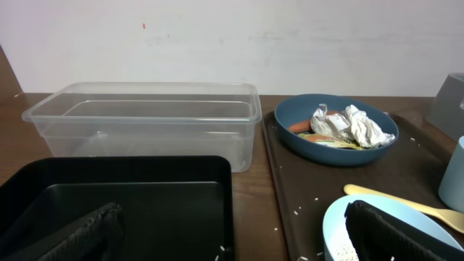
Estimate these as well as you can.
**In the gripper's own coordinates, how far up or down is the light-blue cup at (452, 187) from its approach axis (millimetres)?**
down by 118

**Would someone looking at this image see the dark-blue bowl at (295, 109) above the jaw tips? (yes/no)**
yes

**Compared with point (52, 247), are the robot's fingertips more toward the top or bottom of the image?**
top

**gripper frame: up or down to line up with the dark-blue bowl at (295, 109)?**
down

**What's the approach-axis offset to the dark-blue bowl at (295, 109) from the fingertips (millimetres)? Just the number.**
380

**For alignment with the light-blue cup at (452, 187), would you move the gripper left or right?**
right

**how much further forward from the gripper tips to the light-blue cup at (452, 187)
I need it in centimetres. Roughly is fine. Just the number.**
16

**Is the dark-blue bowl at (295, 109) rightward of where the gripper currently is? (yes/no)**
yes

